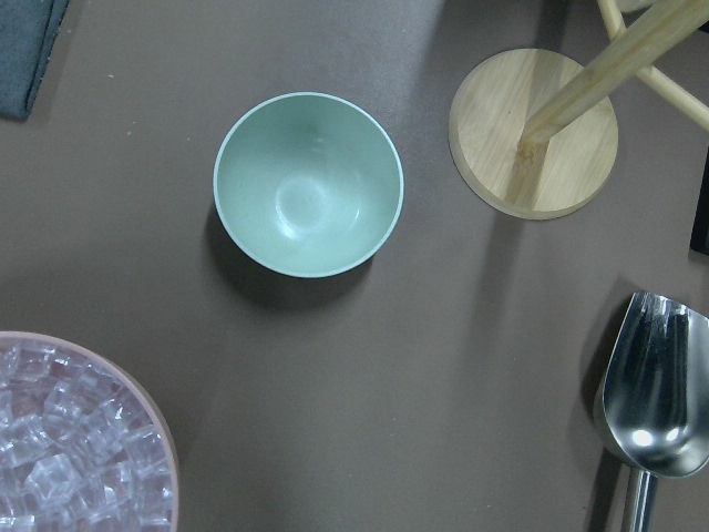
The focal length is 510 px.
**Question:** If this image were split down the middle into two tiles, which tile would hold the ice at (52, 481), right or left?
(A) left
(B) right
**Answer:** (A) left

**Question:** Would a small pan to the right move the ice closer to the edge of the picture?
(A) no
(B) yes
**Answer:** (B) yes

